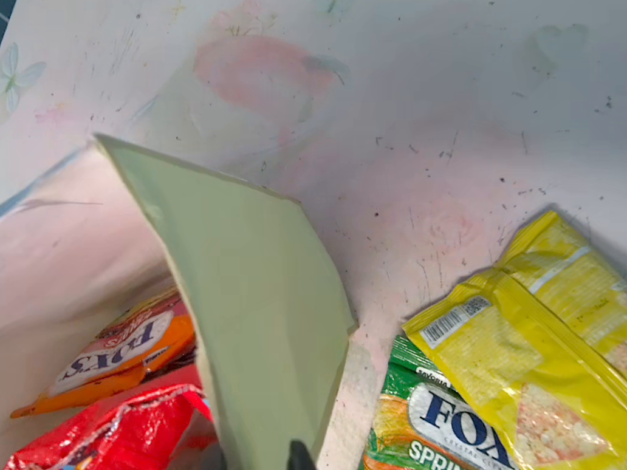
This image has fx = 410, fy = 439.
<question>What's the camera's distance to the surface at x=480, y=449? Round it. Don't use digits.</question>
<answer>twenty-nine centimetres</answer>
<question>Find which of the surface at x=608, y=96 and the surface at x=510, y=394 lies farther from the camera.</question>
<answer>the surface at x=608, y=96</answer>
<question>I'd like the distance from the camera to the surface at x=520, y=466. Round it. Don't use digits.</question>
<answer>twenty-six centimetres</answer>
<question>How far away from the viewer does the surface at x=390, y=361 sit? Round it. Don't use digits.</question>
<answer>thirty-three centimetres</answer>
